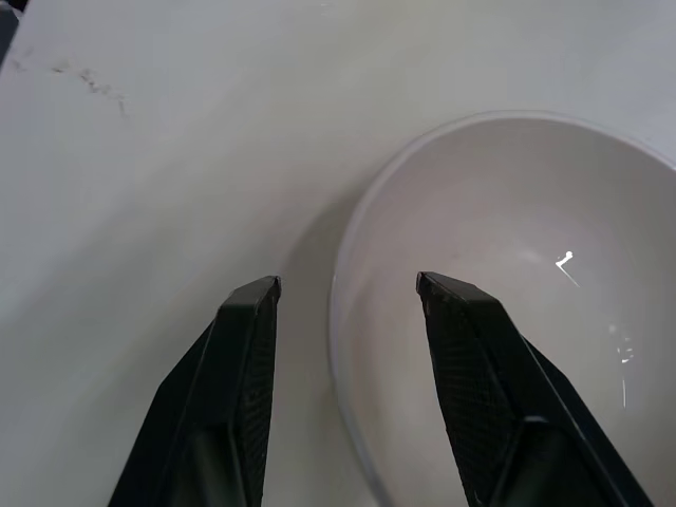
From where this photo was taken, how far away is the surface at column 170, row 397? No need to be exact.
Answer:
6cm
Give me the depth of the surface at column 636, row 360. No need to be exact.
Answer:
15cm
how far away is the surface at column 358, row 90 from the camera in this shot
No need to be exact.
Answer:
18cm
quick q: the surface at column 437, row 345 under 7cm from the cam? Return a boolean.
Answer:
false
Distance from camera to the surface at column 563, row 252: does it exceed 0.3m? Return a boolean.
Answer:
false
